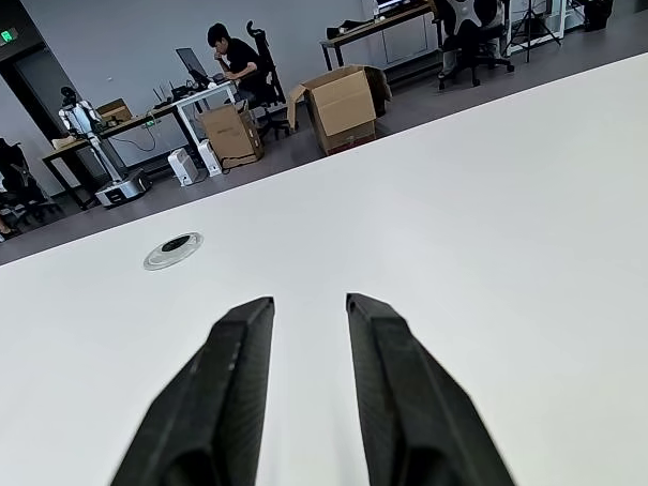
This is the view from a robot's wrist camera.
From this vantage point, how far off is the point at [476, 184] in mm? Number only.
286

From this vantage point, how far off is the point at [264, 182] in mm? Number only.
458

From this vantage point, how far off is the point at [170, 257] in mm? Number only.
352

